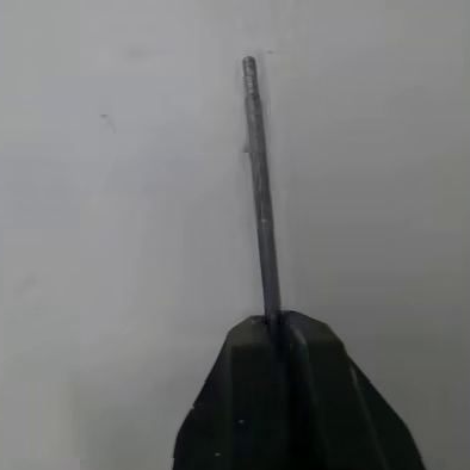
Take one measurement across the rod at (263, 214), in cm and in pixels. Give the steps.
True span ≈ 5.8 cm
Edge pixels: (248, 56), (276, 334)
Apparent span = √((276 − 248)² + (334 − 56)²) = 279 px
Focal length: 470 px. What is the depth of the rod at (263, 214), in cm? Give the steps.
Distance from the camera = focal length × true span / apparent span = 470 × 5.8 / 279 = 9.8 cm
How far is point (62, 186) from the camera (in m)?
0.101
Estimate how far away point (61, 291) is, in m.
0.103
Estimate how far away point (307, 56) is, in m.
0.098
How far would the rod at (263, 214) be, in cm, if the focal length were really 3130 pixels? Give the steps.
Distance from the camera = focal length × true span / apparent span = 3130 × 5.8 / 279 = 65.1 cm
